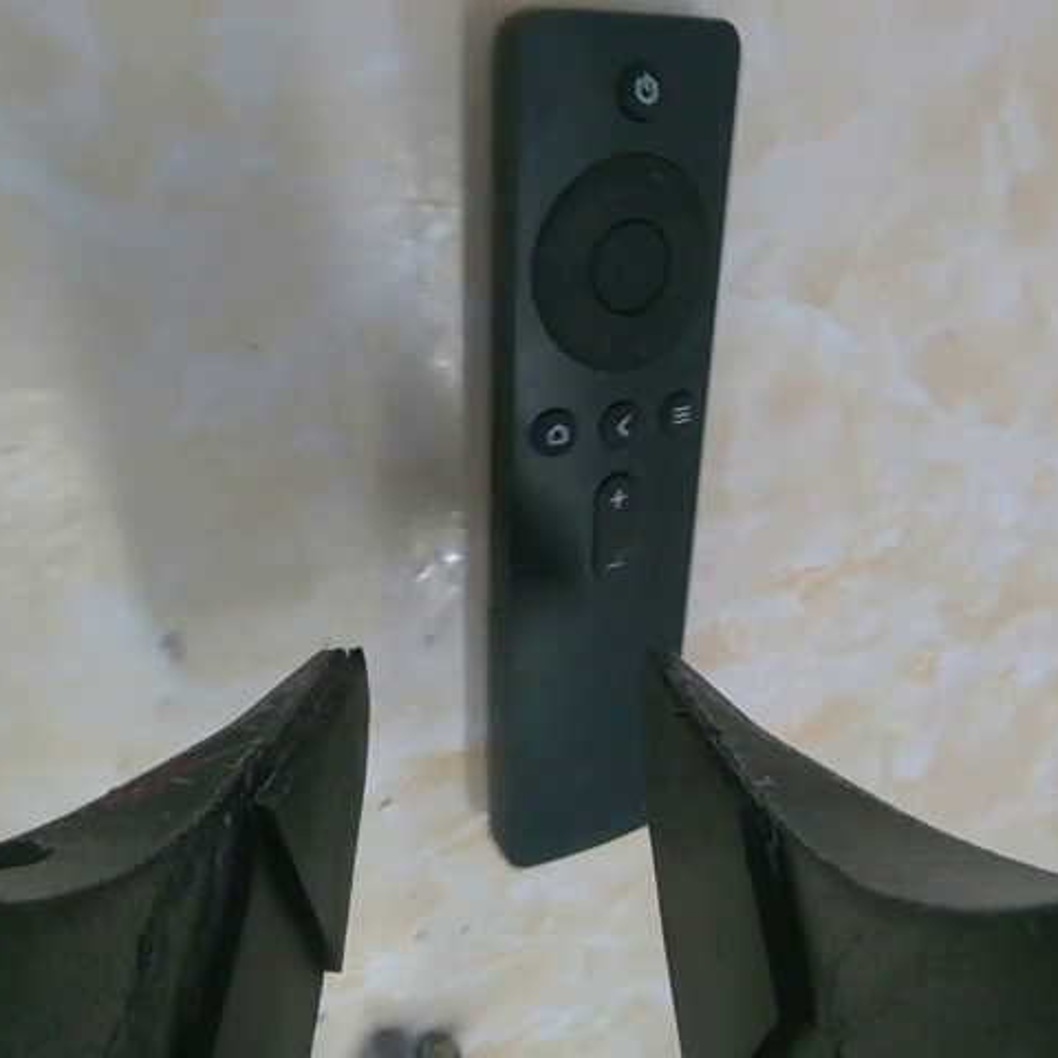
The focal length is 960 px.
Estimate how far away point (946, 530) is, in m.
0.21
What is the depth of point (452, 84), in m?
0.14
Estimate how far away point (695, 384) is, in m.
0.16
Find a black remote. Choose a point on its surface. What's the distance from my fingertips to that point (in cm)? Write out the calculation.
Where the fingertips would meet: at (497, 667), depth ≈ 14.9 cm
Black remote: at (616, 82), depth ≈ 13.6 cm
Forward = object depth - fingertip depth = 13.6 - 14.9 = -1.3 cm
Right of the fingertips ≈ 1.7 cm
Down from the fingertips ≈ -8.5 cm
Distance = √(forward² + right² + down²) = √((-1.3)² + 1.7² + (-8.5)²) = 8.8 cm
